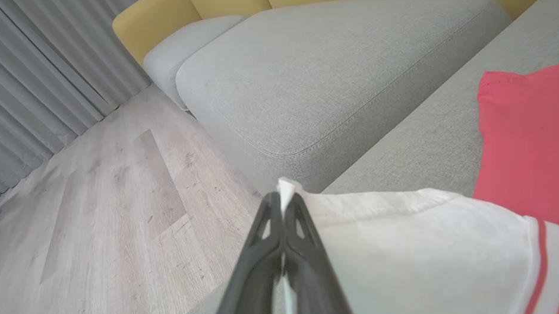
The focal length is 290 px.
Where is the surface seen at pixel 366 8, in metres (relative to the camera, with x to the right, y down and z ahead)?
(0.211, -0.363, 0.724)

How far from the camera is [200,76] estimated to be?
3.203 ft

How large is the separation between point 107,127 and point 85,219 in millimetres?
1512

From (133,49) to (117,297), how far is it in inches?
80.93

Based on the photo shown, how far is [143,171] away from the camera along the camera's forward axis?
61.04 inches

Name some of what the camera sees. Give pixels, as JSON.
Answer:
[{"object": "white cloth", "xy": [406, 272]}]

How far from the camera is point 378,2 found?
28.72 inches

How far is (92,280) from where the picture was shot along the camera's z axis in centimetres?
103.5

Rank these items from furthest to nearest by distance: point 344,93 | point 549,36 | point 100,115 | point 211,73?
point 100,115 > point 211,73 > point 344,93 > point 549,36

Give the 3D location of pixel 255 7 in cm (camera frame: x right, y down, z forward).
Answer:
(-12.3, -75.4, 150.7)

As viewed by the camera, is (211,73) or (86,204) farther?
(86,204)

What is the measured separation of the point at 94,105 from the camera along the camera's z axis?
301.0cm

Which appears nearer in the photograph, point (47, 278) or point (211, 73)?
point (211, 73)

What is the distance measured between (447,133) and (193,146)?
133.9 centimetres

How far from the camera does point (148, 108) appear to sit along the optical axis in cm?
248.6

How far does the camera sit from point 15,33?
8.329ft

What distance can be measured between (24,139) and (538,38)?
12.306 ft

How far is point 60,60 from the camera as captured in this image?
2759mm
